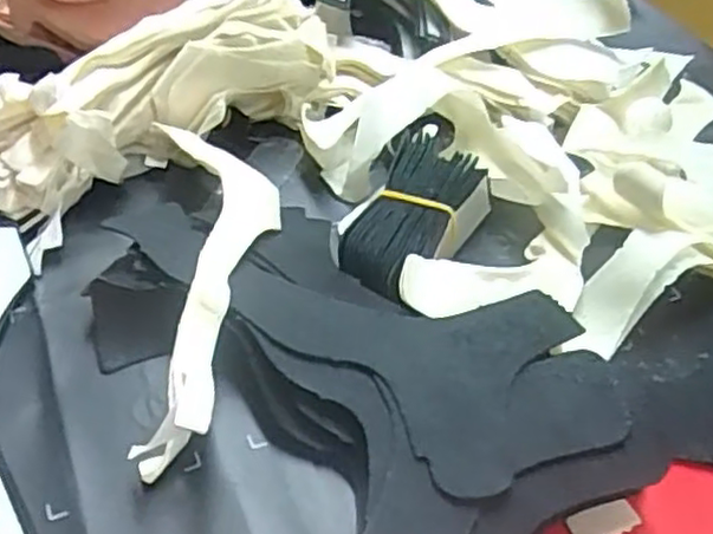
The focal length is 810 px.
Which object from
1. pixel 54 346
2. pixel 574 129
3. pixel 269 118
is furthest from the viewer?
pixel 269 118

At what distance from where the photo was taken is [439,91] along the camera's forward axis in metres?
0.383

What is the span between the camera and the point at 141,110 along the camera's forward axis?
376mm

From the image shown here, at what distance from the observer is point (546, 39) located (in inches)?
16.03

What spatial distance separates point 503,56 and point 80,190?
218 mm

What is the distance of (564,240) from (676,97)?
0.140 metres

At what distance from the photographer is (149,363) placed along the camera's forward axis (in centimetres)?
31.0

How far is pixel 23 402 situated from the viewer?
0.998ft

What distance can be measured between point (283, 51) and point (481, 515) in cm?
23.0

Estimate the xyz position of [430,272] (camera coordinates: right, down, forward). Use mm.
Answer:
(29, 2, 316)

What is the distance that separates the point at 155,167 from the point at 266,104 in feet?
0.209

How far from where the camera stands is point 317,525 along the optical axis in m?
0.272

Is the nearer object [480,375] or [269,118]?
[480,375]

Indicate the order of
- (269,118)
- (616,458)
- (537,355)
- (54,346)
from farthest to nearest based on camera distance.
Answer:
(269,118), (54,346), (537,355), (616,458)

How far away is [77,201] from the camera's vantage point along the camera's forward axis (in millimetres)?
380

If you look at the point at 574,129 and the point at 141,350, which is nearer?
the point at 141,350

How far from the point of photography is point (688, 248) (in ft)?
1.034

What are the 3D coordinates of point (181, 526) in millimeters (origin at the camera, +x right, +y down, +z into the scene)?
(-59, 88, 274)

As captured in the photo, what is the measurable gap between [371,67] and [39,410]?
9.63 inches

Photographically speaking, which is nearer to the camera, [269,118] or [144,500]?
[144,500]

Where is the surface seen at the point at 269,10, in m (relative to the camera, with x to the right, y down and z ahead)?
(-0.041, -0.121, 0.382)

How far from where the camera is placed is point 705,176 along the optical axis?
1.219ft
